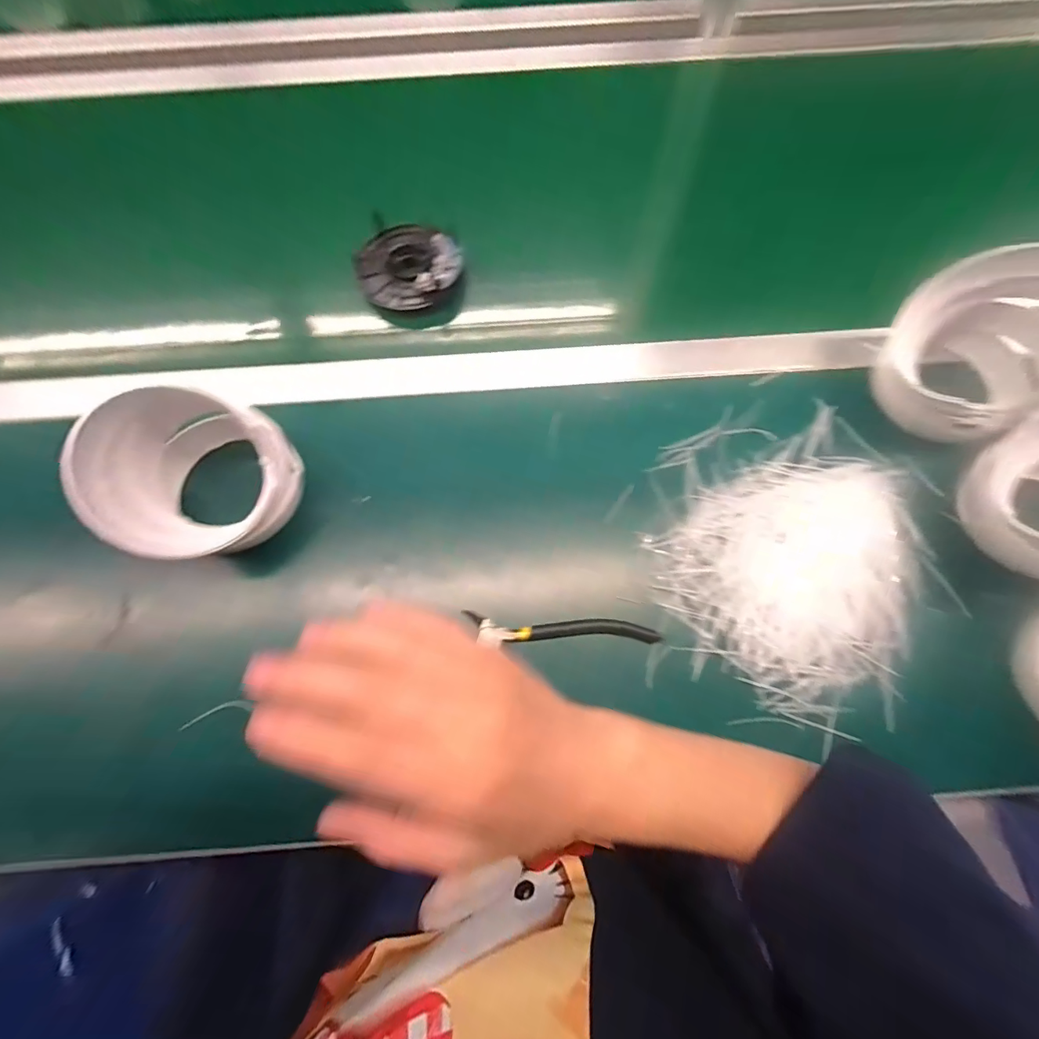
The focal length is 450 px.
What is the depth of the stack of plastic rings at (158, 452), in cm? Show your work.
Edge pixels: (59, 472), (303, 472)
True size ~ 18.3 cm
Size in pixels = 303 - 59 = 244 px
Distance = focal length * true size / size in pixels = 450 * 18.3 / 244 = 33.8 cm
